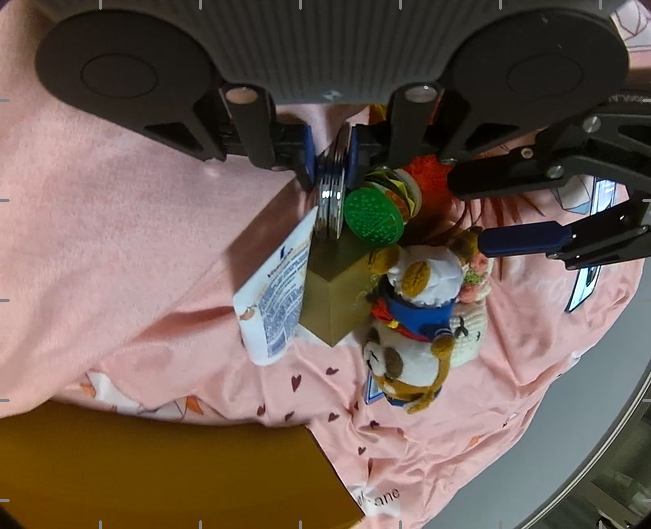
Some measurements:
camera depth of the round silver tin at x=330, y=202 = 13.4 cm
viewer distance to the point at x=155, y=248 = 9.7 cm
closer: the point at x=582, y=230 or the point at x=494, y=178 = the point at x=494, y=178
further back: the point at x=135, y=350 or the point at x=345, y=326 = the point at x=345, y=326
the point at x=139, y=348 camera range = 12.8 cm
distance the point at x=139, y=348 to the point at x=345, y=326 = 12.3 cm
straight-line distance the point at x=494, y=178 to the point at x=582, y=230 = 8.9 cm
